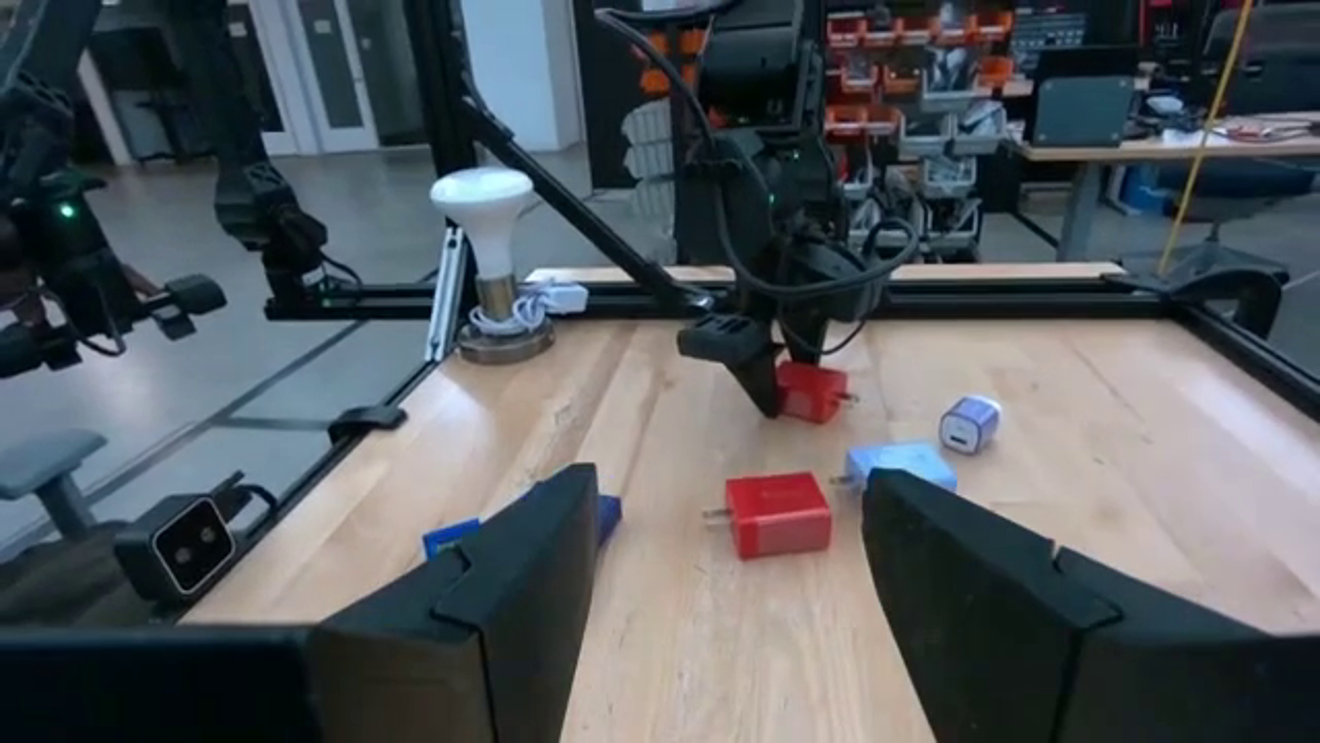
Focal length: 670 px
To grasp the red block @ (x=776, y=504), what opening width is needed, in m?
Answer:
0.055 meters
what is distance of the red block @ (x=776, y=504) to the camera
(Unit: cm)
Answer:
39.3 centimeters
